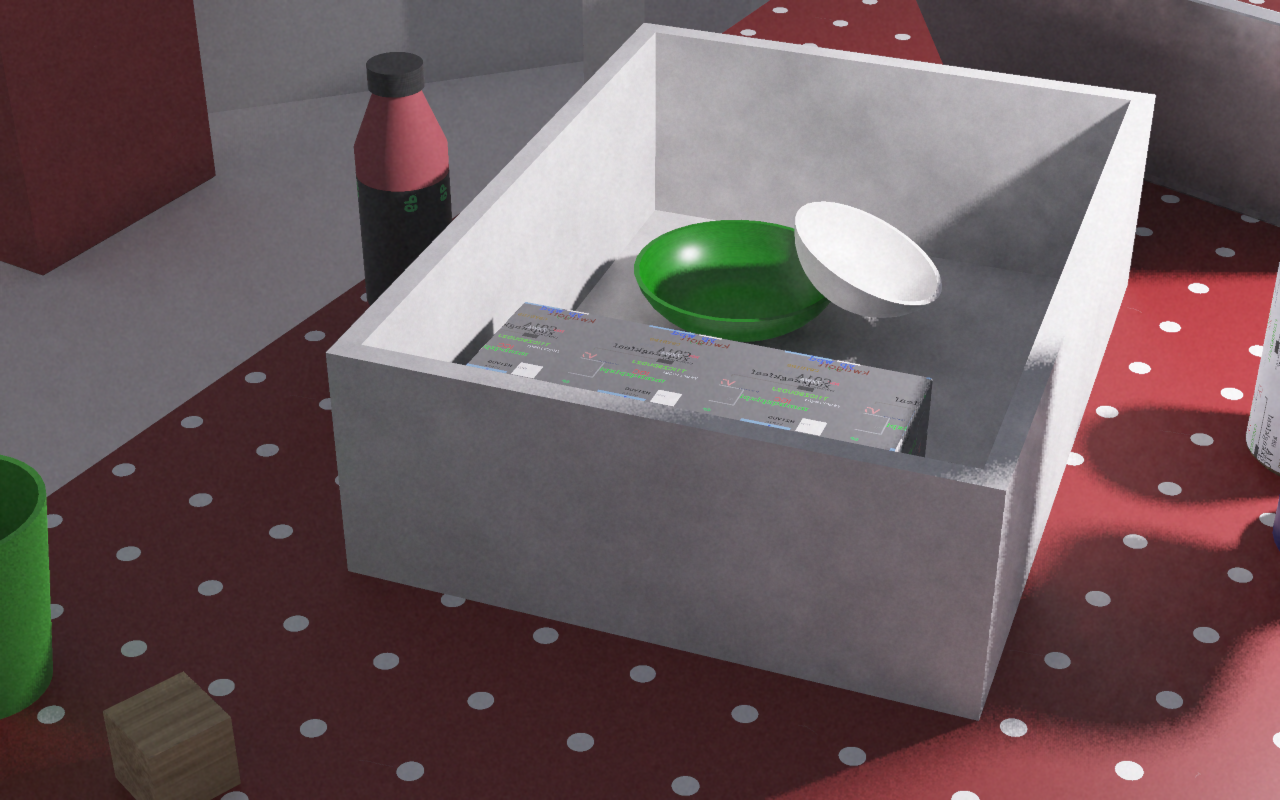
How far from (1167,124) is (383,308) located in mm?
541

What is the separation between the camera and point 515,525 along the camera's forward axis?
0.888 metres

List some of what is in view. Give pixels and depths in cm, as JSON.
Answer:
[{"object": "cube", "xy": [172, 743], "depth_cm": 78.8}]

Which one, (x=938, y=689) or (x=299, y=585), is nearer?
(x=938, y=689)

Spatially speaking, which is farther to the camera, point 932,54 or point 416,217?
point 932,54

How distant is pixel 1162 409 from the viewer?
1.056 m

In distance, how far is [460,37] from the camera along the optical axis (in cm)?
350.9

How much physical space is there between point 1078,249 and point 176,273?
219.6cm

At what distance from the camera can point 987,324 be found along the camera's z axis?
1.124 meters

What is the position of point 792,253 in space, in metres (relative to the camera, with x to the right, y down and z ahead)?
(0.088, -0.084, 1.154)

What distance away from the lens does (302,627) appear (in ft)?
2.971

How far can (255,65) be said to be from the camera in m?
3.411

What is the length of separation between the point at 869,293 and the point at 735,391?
0.139 metres

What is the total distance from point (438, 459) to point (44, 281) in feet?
7.239

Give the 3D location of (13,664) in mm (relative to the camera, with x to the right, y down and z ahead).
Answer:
(-263, 111, 841)

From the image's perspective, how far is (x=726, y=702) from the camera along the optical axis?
863mm

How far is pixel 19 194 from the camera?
2.883m

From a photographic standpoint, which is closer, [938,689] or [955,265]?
[938,689]
